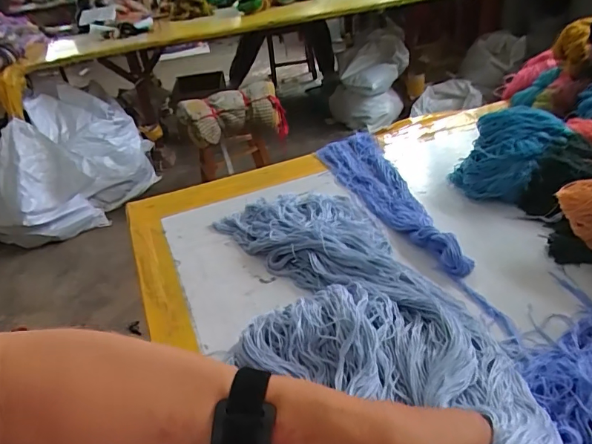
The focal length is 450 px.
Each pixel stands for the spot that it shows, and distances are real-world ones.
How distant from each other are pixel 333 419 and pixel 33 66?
7.082ft

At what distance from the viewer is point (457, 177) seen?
709mm

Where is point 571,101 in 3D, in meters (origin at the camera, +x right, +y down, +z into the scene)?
(0.473, -0.207, 0.776)

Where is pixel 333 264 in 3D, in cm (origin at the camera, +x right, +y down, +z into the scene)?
(4.5, 5.1, 54.0)

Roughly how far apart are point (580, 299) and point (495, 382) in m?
0.183

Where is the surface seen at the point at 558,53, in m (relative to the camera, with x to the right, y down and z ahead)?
(0.510, -0.328, 0.879)

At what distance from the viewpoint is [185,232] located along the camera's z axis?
678 millimetres

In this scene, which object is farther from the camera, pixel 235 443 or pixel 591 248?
pixel 591 248

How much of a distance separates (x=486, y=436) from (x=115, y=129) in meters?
2.164

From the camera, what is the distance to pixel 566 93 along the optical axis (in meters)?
0.792

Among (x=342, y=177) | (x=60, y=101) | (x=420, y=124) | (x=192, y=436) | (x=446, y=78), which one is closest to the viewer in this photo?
(x=192, y=436)

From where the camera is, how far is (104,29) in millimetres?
2235

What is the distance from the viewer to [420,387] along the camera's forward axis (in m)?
0.372

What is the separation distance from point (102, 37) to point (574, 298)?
246.5 centimetres

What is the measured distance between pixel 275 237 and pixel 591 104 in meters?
0.537

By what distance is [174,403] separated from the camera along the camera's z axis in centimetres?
26.4

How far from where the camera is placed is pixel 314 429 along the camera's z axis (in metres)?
0.267

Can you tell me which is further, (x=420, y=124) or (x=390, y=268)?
(x=420, y=124)

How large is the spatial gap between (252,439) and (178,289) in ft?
1.034

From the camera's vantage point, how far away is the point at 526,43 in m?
2.465

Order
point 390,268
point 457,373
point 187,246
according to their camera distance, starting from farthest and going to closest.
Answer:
point 187,246 > point 390,268 > point 457,373

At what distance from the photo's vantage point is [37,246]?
1927 millimetres

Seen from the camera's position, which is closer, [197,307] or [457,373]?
[457,373]
